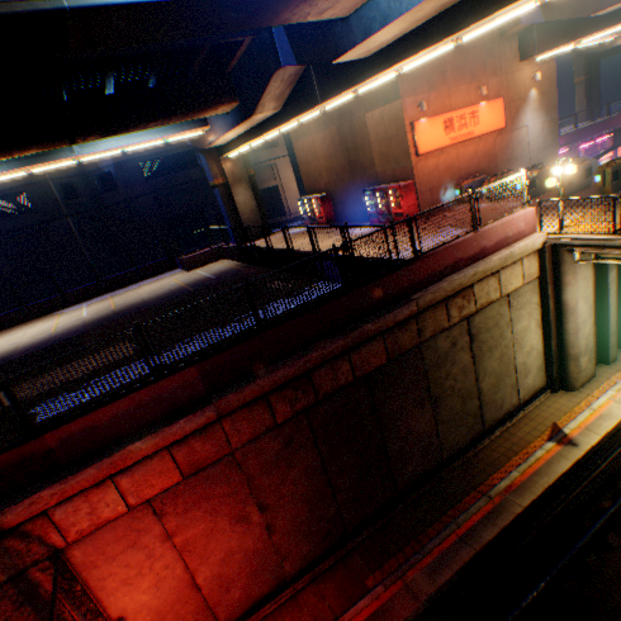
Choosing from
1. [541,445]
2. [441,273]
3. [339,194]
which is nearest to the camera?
[441,273]

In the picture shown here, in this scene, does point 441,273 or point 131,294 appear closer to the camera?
point 441,273

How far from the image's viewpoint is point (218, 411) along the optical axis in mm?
9060

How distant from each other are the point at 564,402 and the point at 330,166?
19.7 meters

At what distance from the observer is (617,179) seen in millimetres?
15801

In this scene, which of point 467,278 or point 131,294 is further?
point 131,294

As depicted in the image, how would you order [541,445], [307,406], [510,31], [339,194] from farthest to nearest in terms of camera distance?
1. [339,194]
2. [510,31]
3. [541,445]
4. [307,406]

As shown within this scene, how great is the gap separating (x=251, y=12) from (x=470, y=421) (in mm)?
13304

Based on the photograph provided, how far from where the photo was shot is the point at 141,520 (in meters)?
8.87

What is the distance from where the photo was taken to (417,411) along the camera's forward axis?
12.3 meters

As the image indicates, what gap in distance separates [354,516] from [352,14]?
1423 centimetres

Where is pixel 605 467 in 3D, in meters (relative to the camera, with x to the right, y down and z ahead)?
(9.72, 5.17, 12.76)

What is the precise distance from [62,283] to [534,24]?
125ft

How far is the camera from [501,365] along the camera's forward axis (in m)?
13.9

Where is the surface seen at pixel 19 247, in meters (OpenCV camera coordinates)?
(-23.63, -5.03, 34.36)

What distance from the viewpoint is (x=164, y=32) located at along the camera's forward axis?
9.37 m

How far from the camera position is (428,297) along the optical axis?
451 inches

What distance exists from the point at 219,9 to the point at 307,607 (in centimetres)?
1447

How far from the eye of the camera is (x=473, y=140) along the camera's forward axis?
22316mm

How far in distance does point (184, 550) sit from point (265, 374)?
180 inches

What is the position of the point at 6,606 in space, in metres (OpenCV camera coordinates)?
(-5.87, 5.76, 7.91)

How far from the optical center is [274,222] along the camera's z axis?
1664 inches

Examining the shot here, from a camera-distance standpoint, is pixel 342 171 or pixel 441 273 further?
pixel 342 171
